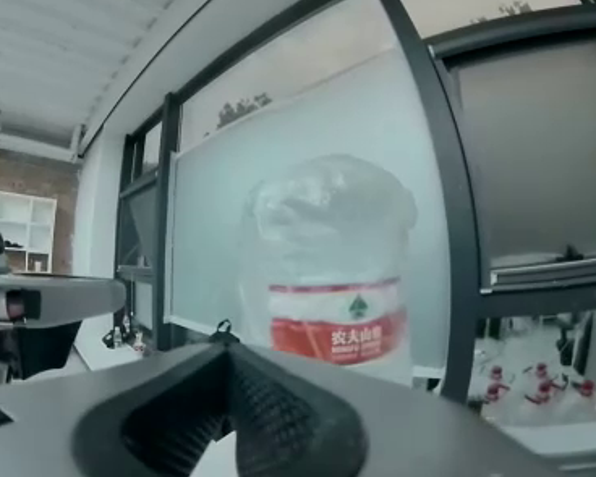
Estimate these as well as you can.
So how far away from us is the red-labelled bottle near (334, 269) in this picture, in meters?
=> 0.290 m
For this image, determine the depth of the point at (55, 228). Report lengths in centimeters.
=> 202.8 cm
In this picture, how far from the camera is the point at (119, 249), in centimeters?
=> 195.5 cm
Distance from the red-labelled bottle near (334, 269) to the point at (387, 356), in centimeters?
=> 13.7 cm
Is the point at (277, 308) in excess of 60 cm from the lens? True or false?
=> false
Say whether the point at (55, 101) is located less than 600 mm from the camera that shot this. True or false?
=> false
